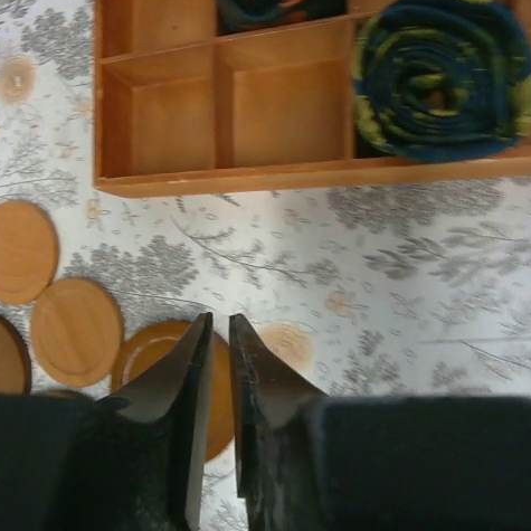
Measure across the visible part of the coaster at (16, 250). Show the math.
True size: about 8.9 cm
Opposite edges: (16, 200), (16, 303)
Size in pixels = 303 - 200 = 103 px
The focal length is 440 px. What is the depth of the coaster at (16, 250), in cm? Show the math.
Distance from the camera = focal length * true size / size in pixels = 440 * 8.9 / 103 = 38.0 cm
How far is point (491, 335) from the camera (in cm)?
26.8
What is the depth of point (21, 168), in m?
0.382
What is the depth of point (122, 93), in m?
0.328
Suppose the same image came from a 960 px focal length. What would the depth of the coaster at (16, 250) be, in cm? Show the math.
Distance from the camera = focal length * true size / size in pixels = 960 * 8.9 / 103 = 83.0 cm
